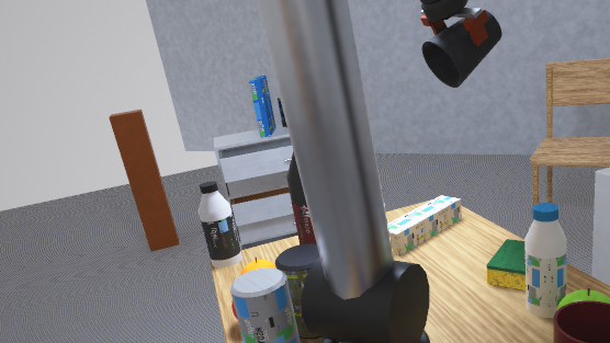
Looking from the camera, how much further away is pixel 17,335 than the cup located at 459,50 in inches? Round it. Number only. Answer: 71
In this image, is the bottle located at 218,227 over 27 inches away from the camera? Yes or no? Answer: Yes
What is the depth value of pixel 565,342 in inches? Round it. Number only. Answer: 17
In terms of distance from the camera, does pixel 270,248 exceed pixel 555,89? Yes or no? Answer: No
how much further back is pixel 569,252 compared to pixel 343,42
Give it in inches. Round it. Number only. Answer: 72
I want to know how far pixel 271,277 is from the camera. Give it in inches. Round it. Number only. Answer: 23
need distance the bottle located at 218,227 to pixel 17,335
Give it in inches. Round it. Number only. Answer: 83
How distant is pixel 343,42 from the cup located at 459,50 in inches? Round it. Number only. Answer: 13
